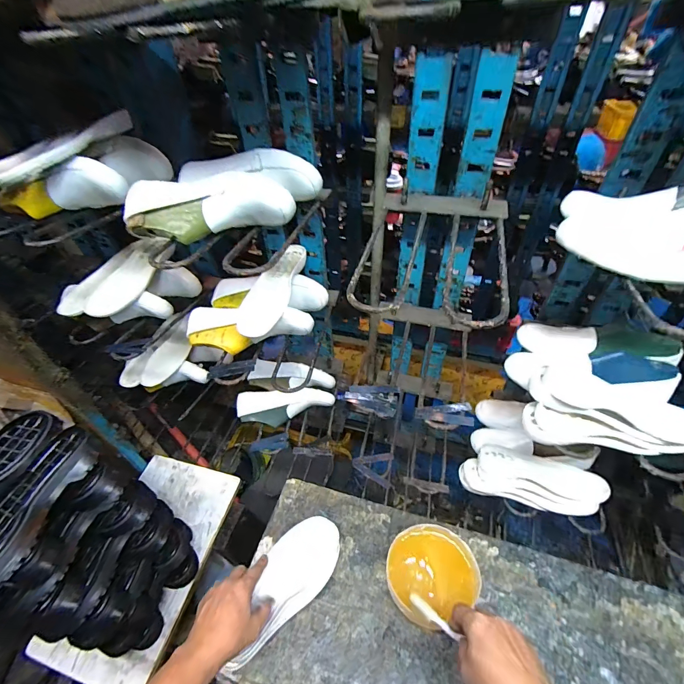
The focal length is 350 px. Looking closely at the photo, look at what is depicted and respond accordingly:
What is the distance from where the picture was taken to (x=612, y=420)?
502 mm

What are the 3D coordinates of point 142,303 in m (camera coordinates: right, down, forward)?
(-0.420, -0.083, 0.718)

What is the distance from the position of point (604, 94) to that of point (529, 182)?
297mm

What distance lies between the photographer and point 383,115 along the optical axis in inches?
30.91

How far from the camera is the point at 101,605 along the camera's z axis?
61.9cm

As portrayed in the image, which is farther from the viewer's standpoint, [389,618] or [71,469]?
[389,618]

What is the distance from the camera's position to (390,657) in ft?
1.946

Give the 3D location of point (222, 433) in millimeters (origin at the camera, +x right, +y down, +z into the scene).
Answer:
(-441, 330, 1272)

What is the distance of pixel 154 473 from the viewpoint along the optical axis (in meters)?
1.033

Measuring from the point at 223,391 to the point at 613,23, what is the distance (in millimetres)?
1429

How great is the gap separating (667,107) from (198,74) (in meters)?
1.235

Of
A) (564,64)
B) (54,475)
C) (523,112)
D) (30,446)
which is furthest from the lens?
(523,112)

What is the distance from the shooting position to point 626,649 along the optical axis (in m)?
0.592

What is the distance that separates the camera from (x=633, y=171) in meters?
0.522

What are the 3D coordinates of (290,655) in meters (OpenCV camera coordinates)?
(-0.088, 0.524, 0.600)

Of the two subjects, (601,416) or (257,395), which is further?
(257,395)

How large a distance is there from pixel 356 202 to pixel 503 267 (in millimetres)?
575

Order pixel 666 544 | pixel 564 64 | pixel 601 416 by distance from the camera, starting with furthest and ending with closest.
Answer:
pixel 564 64 → pixel 666 544 → pixel 601 416

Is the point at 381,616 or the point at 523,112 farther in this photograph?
the point at 523,112

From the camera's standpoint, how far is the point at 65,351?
997mm

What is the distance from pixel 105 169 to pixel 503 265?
119.8 centimetres

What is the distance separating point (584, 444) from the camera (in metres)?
0.533

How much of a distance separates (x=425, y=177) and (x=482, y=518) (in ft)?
4.297
